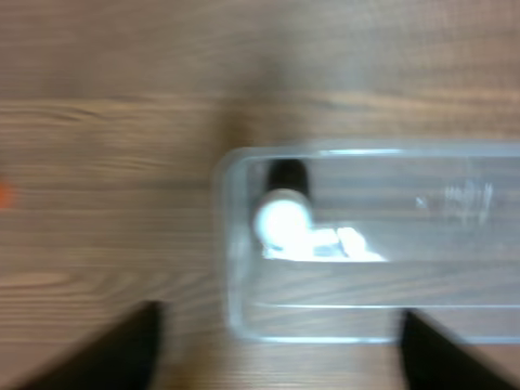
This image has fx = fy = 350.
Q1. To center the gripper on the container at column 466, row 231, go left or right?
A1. right

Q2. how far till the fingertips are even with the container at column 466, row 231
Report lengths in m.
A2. 0.199

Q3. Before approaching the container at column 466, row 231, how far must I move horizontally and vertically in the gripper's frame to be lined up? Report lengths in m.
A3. 0.169 right / 0.095 down

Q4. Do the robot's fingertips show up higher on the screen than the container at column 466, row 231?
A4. no

